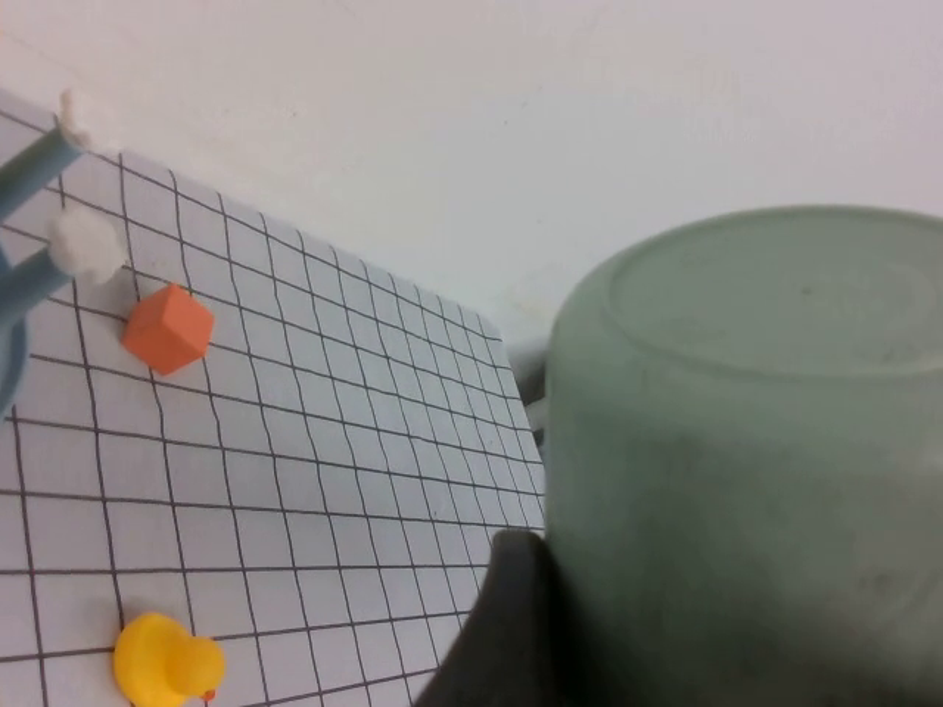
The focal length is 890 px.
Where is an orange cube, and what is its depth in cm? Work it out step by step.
Position in the image: (167, 326)
Edges: (137, 305), (201, 357)
Size in pixels = √((201 − 137)² + (357 − 305)²) = 82 px
Physical size ≈ 3.9 cm
Distance from the camera = focal length × physical size ÷ size in pixels = 890 × 3.9 ÷ 82 = 42.3 cm
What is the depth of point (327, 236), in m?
0.611
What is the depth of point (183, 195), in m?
0.517
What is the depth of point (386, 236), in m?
0.625
